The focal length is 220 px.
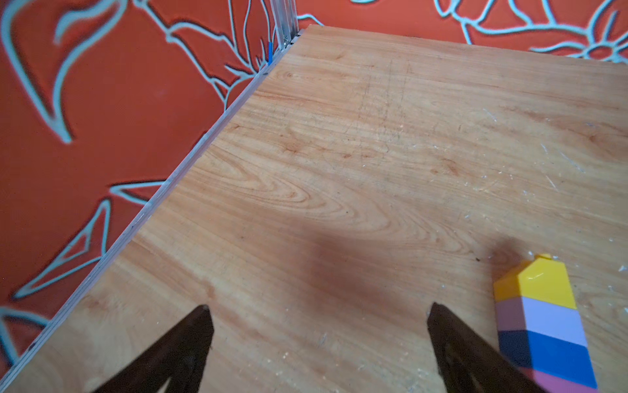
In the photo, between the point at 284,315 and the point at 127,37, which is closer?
the point at 284,315

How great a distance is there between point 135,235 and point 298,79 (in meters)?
0.296

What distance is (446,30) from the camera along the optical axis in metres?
0.352

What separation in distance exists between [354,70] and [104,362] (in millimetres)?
428

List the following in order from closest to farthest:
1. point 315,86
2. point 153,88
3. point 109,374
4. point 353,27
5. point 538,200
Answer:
1. point 109,374
2. point 538,200
3. point 153,88
4. point 315,86
5. point 353,27

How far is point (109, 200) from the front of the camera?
0.253 m

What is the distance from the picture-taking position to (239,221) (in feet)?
0.765

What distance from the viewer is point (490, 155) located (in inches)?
9.66

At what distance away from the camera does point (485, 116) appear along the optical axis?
0.907 ft

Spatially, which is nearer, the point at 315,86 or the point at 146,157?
the point at 146,157

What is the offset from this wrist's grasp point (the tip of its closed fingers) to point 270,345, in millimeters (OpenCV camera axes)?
(-37, 64, 78)

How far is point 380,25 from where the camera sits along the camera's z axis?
1.257ft

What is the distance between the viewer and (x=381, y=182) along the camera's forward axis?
0.241 m

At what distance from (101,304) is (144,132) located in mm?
183

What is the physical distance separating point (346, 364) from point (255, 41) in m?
0.473

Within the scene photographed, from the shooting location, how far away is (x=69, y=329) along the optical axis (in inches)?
7.67

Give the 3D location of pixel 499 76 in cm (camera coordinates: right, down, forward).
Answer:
(25.9, -15.1, 31.1)

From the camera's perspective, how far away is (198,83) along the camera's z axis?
1.086 ft

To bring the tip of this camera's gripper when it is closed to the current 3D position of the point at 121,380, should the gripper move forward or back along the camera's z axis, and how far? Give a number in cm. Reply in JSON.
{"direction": "back", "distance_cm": 3.4}

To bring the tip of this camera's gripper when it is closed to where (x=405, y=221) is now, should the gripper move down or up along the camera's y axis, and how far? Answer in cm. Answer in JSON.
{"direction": "up", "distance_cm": 2.1}

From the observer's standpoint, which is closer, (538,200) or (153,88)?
(538,200)

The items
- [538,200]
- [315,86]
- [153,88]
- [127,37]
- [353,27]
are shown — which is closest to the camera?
[538,200]

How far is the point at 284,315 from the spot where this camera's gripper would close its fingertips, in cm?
10.4

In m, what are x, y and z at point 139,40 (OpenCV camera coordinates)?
(-0.203, -0.160, 0.251)

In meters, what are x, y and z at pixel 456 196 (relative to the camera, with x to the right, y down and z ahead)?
(0.141, 0.006, 0.224)

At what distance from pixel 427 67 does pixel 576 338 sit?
0.335 m

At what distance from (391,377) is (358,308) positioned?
0.045 m
